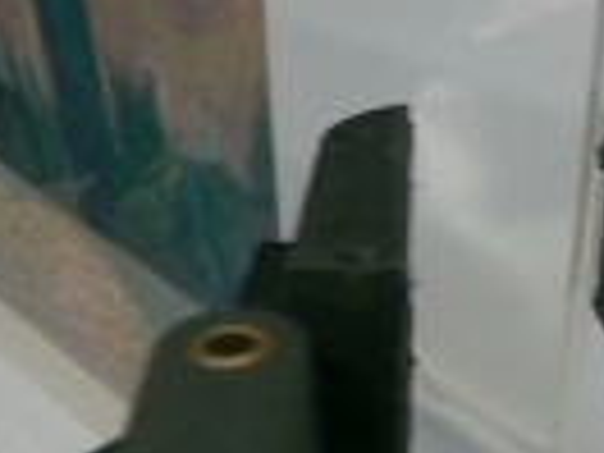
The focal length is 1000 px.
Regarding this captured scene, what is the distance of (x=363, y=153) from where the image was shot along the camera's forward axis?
9.7 centimetres

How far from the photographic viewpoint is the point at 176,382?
6.9 cm

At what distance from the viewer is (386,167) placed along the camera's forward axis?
0.308 ft

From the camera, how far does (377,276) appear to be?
7.6 centimetres

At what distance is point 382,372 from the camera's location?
7.8 centimetres
